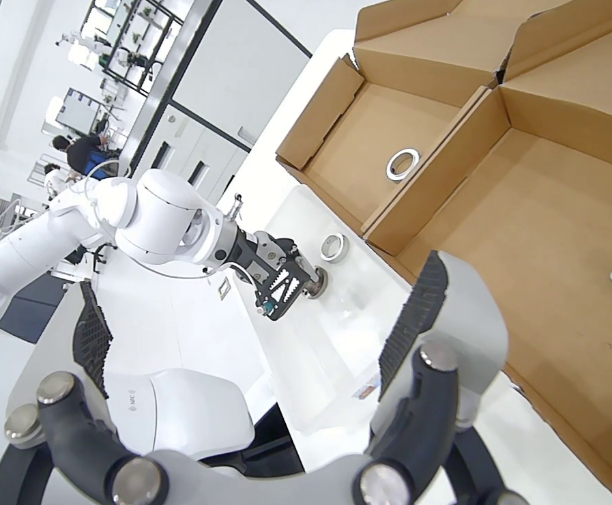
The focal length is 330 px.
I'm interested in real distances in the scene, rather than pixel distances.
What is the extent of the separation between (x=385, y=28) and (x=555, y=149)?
0.393m

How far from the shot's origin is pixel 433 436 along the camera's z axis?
6.3 cm

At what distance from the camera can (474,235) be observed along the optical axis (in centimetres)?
39.5

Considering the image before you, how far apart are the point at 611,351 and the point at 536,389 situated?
0.066m

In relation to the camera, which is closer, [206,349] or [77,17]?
[206,349]

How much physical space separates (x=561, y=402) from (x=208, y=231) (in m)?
0.392

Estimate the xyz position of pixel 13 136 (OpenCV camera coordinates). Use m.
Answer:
(-4.709, -1.894, 4.629)

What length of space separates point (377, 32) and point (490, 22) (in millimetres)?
185

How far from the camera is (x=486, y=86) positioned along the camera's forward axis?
15.40 inches

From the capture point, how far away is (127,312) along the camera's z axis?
136.76 inches

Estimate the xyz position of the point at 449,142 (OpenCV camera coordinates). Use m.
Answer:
(0.158, -0.124, 0.389)

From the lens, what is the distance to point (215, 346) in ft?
6.516

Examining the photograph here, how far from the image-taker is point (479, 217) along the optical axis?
0.399m

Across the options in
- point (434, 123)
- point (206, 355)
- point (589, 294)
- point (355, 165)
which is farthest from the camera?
point (206, 355)

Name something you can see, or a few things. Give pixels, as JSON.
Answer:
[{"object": "small printed sticker", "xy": [366, 389]}, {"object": "clear plastic tray", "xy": [315, 353]}]

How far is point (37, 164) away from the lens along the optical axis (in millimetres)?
4920

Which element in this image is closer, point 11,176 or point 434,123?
point 434,123

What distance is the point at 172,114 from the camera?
3.112 ft
